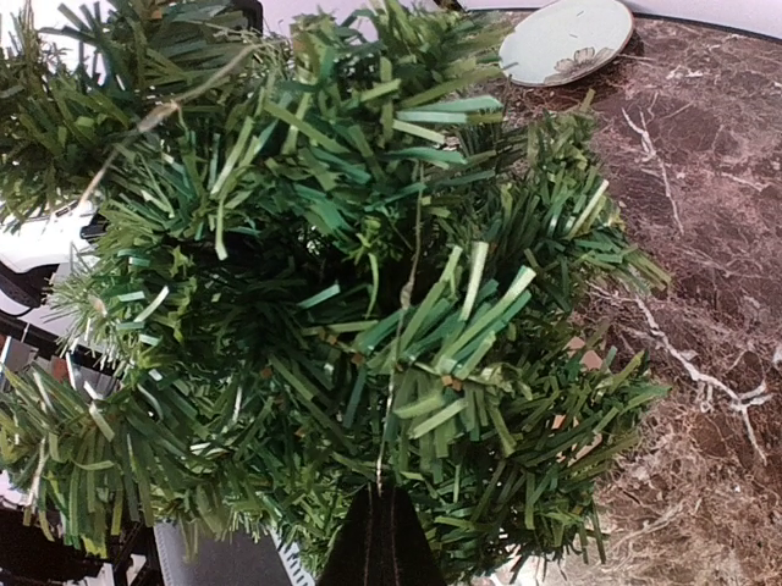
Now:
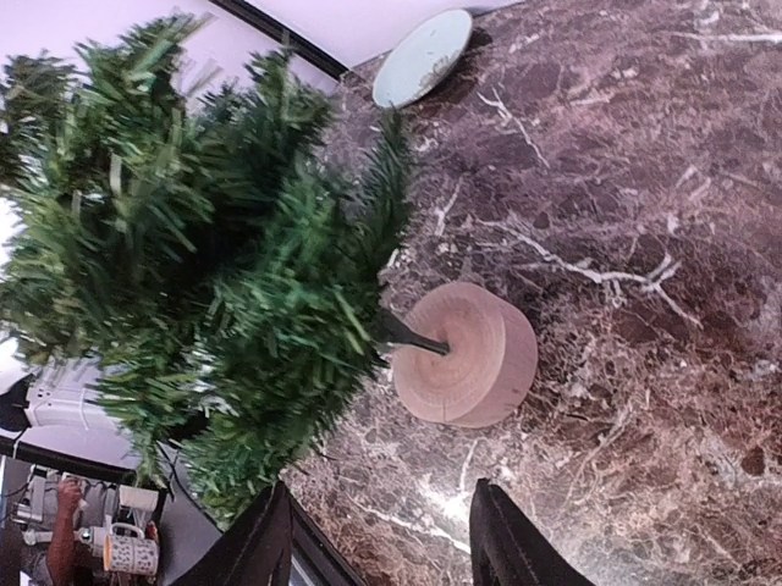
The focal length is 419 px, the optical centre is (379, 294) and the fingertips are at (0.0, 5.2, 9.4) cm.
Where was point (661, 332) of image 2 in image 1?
[731, 453]
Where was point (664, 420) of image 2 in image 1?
[702, 530]
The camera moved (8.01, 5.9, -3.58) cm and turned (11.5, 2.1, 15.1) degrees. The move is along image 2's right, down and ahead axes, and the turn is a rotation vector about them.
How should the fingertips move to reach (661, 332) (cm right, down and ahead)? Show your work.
Match in image 1: (731, 453)
Lens distortion: too large to triangulate
Estimated depth ≈ 23.1 cm
Right of the camera ≈ 18.5 cm
Down from the camera ≈ 2.5 cm
Offset = (right, down, depth) - fingertips = (18.5, 2.5, 23.1) - (0.0, 5.2, 9.4) = (18.5, -2.7, 13.7) cm
Between the fingers? no
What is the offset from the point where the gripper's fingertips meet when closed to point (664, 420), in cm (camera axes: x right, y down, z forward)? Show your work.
Match in image 1: (702, 530)
Lens distortion: too large to triangulate
Estimated depth ≈ 21.1 cm
Right of the camera ≈ 17.7 cm
Down from the camera ≈ 7.9 cm
Offset = (right, down, depth) - fingertips = (17.7, 7.9, 21.1) - (0.0, 5.2, 9.4) = (17.7, 2.7, 11.7) cm
Between the fingers? no
